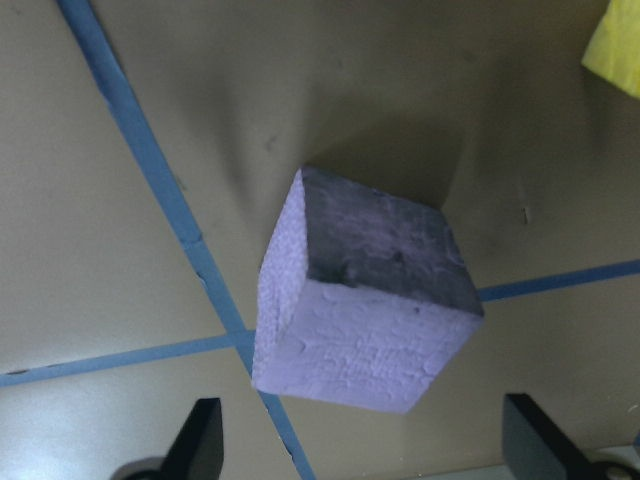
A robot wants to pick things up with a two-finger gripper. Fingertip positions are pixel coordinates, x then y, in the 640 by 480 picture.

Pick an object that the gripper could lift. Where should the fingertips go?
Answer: [[239, 314], [474, 254]]

